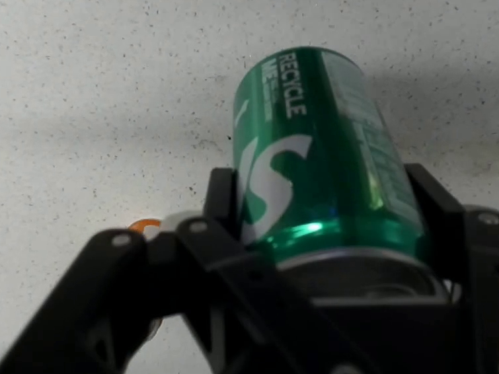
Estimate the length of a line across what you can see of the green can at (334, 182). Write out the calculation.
Actual span ≈ 4.9 cm
Edge pixels: (238, 211), (401, 163)
Span in the image = √((401 − 238)² + (211 − 163)²) = 170 px
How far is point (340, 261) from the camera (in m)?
0.115
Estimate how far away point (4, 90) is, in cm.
41.1
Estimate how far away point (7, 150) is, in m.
0.436
